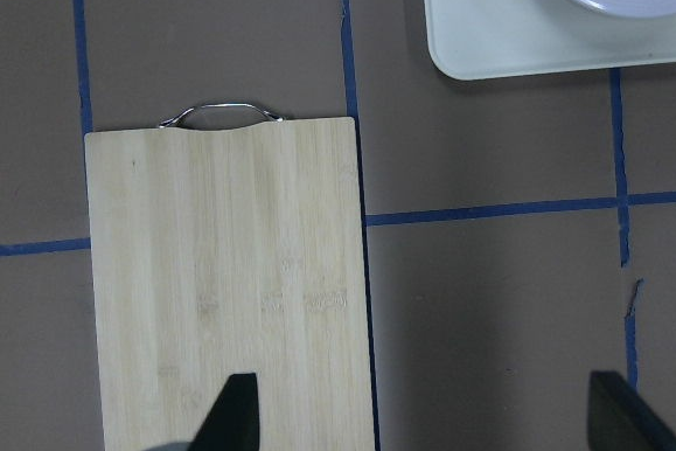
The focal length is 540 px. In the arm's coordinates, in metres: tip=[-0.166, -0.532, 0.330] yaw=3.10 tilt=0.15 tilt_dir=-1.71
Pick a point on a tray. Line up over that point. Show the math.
Tray: pixel (501, 27)
Going straight down, the gripper lands at: (389, 266)
Offset right in the image ≈ 0.107 m
Offset up in the image ≈ 0.216 m
Image right, in the arm's axes = (cos(yaw), sin(yaw)) = (cos(3.10), sin(3.10)) = (-0.999, 0.042)
Image up, in the arm's axes = (-sin(yaw), cos(yaw)) = (-0.042, -0.999)
Move = offset right × image right + offset up × image up = 0.107 × (-0.999, 0.042) + 0.216 × (-0.042, -0.999) = (-0.116, -0.211) m
Target = tip + move = (-0.166, -0.532) + (-0.116, -0.211) = (-0.282, -0.743) m
Distance to move = √((-0.116)² + (-0.211)²) = 0.241 m
Already lined up (within 0.02 m)? 0.241 ≥ 0.02, so no
